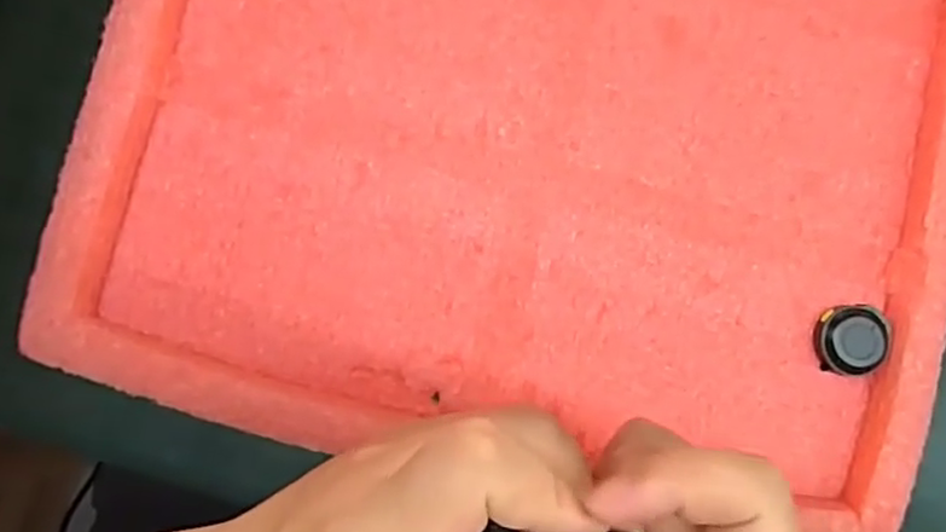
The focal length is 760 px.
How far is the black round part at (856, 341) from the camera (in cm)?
32.5
